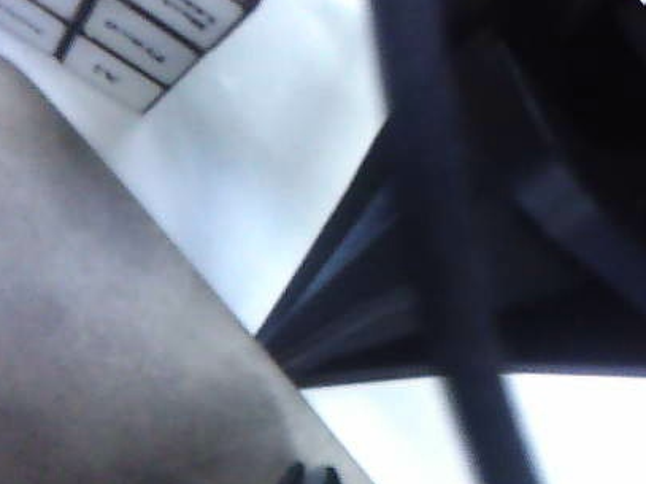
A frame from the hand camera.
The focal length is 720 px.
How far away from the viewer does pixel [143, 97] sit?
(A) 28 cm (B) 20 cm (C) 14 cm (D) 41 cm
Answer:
(C)
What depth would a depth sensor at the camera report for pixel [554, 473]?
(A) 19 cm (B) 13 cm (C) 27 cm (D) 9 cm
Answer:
(A)
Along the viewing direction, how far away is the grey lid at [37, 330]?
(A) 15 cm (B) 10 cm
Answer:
(B)
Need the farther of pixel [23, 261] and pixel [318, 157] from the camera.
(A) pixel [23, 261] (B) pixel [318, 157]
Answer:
(B)
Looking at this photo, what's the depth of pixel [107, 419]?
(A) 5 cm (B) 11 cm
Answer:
(B)
